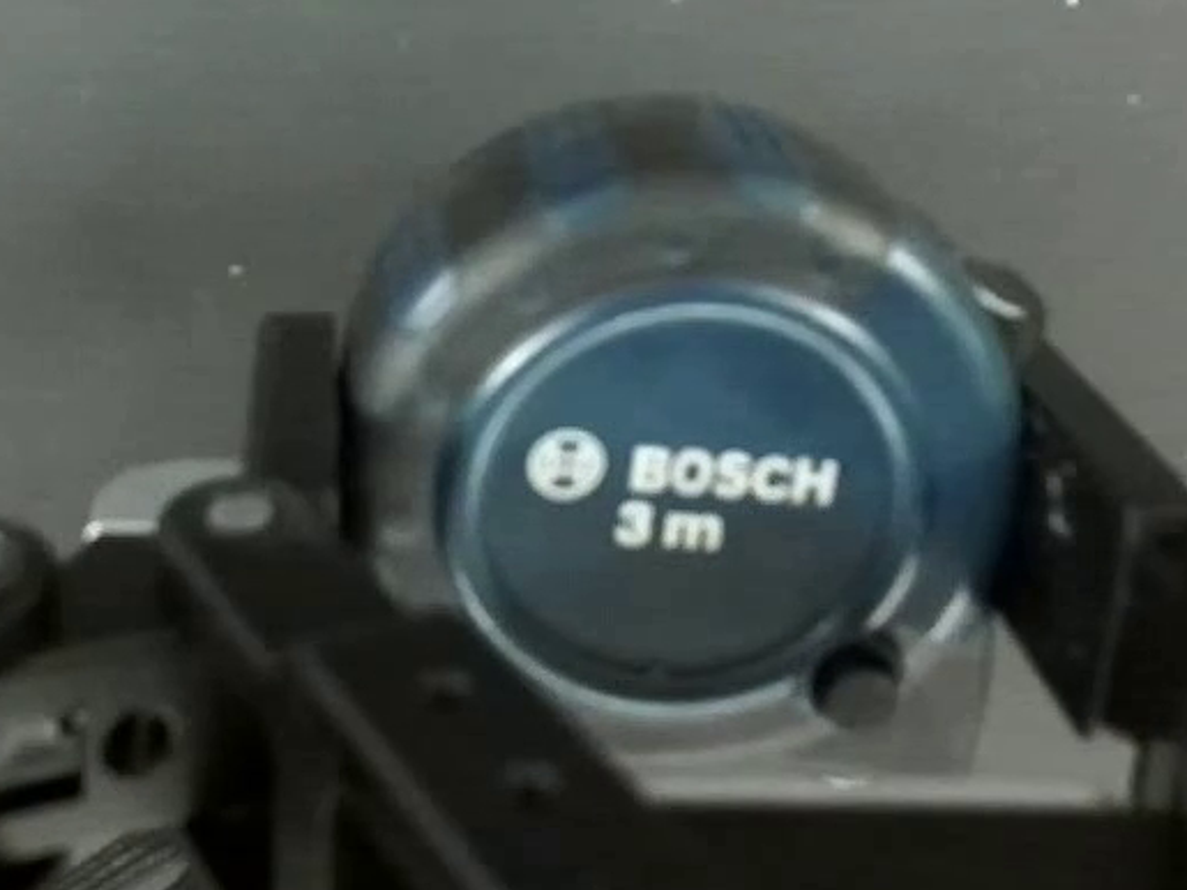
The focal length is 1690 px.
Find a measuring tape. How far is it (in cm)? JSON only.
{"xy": [685, 436], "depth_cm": 14.4}
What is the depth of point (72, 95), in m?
0.217
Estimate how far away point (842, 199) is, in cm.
14.5
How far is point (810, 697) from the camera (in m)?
0.150
